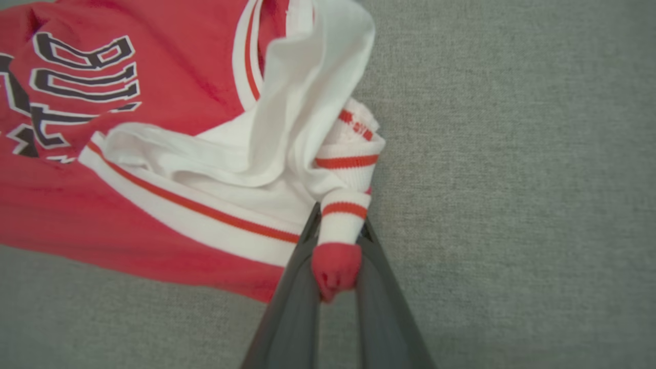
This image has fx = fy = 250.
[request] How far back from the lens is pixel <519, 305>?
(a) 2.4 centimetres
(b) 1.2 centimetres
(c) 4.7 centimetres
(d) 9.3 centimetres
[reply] d
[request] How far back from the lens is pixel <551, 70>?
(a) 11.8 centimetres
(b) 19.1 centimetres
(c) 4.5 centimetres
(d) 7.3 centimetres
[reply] a
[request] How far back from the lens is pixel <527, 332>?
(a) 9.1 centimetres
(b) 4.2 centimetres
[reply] a
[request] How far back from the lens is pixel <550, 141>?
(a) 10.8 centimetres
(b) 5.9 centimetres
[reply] a
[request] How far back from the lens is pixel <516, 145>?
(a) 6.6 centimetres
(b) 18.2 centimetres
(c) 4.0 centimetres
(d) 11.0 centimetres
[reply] d
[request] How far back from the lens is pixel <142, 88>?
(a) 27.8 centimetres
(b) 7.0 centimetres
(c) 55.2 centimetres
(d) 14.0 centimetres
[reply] d
